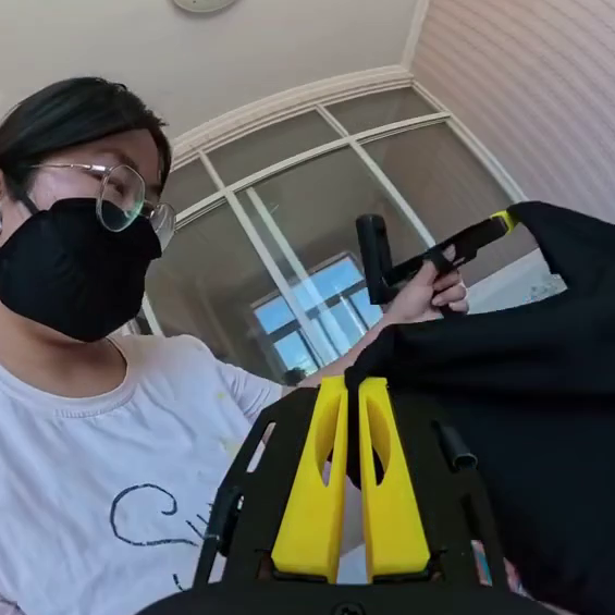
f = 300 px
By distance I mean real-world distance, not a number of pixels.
Query: So how far is pixel <279, 318> from pixel <309, 314>?
Result: A straight line from pixel <279, 318> to pixel <309, 314> would be 0.18 m long.
Query: Give the depth of pixel <388, 200> relative to the camera.
Result: Relative to the camera, pixel <388, 200> sits at a depth of 1.92 m.
Query: What's the camera depth reading for pixel <426, 163>?
Result: From the viewpoint of this photo, pixel <426, 163> is 1.99 m away.
Query: Work out how much farther pixel <363, 101> lies from the camera than pixel <309, 314> does.
Result: Compared with pixel <309, 314>, pixel <363, 101> is farther from the lens by 0.38 m.
Query: how far away is pixel <388, 200> from pixel <463, 193>
Result: The segment joining pixel <463, 193> and pixel <388, 200> has a length of 0.56 m.
